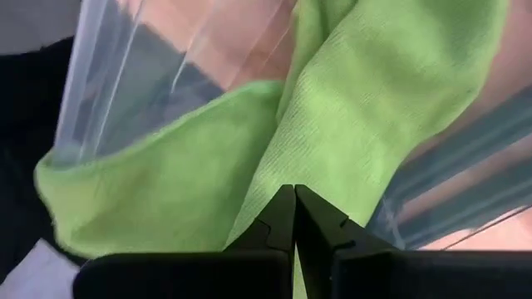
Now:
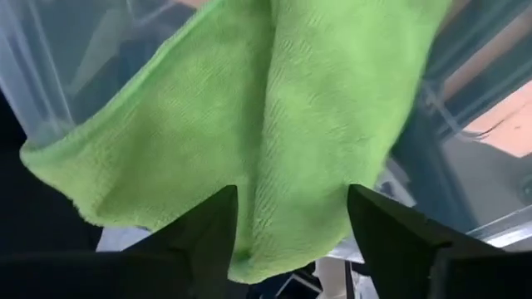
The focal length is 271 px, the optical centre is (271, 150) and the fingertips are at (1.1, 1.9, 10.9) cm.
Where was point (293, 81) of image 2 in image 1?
[276, 174]
